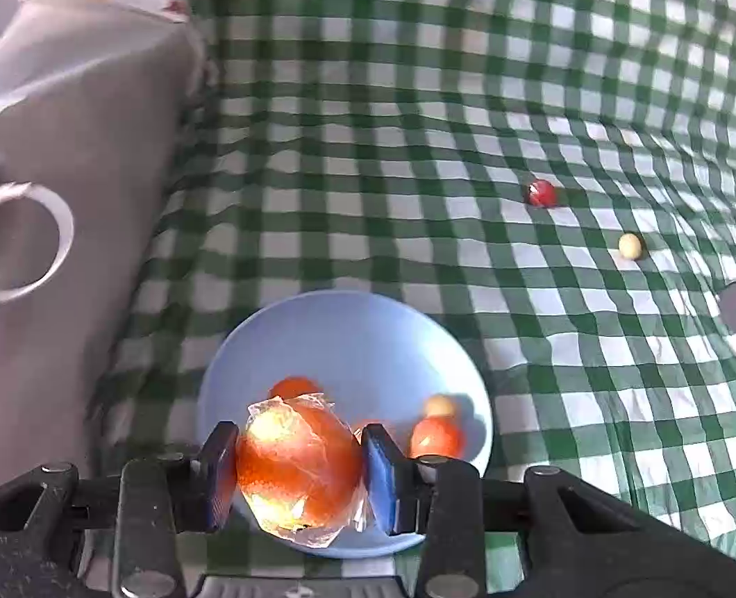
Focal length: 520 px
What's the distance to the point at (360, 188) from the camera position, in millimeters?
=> About 518 mm
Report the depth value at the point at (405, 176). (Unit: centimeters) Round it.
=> About 54 cm
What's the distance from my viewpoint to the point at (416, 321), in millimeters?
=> About 395 mm
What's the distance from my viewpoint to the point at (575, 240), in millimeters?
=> About 520 mm
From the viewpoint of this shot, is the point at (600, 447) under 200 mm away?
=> No
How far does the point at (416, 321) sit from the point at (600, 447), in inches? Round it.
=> About 7 in
